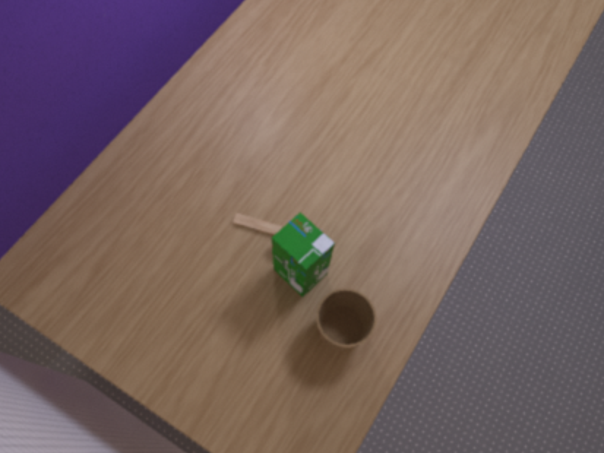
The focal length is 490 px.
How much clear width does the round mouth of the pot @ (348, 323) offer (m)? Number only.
0.098
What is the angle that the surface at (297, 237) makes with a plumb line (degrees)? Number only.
90
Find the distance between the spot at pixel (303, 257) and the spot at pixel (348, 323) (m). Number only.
0.191
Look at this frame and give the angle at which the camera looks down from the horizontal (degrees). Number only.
65
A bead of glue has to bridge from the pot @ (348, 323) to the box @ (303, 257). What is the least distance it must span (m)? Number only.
0.042
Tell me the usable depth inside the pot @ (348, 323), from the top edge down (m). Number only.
0.077
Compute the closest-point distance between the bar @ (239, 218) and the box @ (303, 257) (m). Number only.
0.033
